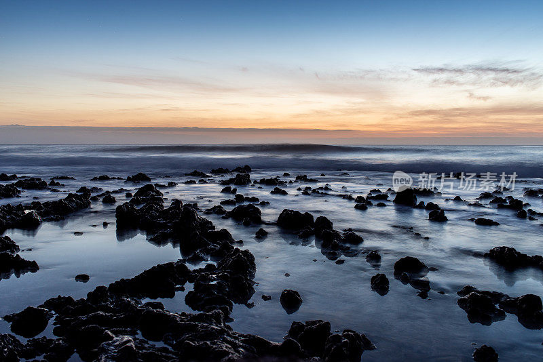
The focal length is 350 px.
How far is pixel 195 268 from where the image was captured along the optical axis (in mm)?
5727

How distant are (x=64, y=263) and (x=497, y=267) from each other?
23.6 ft

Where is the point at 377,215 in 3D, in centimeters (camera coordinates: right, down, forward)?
(302, 98, 1014)

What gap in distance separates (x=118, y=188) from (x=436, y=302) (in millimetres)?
15035

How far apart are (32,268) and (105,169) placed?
2677cm

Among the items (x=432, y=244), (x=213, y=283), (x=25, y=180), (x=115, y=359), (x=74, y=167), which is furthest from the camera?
(x=74, y=167)

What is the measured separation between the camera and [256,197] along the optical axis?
43.5 ft

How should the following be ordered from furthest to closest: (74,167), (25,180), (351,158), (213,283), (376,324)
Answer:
(351,158)
(74,167)
(25,180)
(213,283)
(376,324)

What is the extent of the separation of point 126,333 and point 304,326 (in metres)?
1.80

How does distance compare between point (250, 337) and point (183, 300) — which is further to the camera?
point (183, 300)

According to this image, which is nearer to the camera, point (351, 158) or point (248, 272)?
point (248, 272)

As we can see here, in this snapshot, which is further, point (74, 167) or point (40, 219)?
point (74, 167)

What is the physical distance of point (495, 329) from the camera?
3.88m

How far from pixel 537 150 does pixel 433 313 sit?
6946cm

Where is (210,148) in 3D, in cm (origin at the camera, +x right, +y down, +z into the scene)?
(-1133, -601, 6606)

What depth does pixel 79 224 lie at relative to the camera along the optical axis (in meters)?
8.80

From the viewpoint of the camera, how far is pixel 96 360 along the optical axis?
2.78 meters

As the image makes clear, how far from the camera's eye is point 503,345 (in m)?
3.58

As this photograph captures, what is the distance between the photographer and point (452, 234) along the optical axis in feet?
26.3

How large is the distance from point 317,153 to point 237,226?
4660 centimetres

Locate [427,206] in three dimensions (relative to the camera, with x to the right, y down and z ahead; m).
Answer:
(4.87, 0.80, 11.07)

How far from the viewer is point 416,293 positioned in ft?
15.7

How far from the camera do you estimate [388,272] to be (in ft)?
18.2
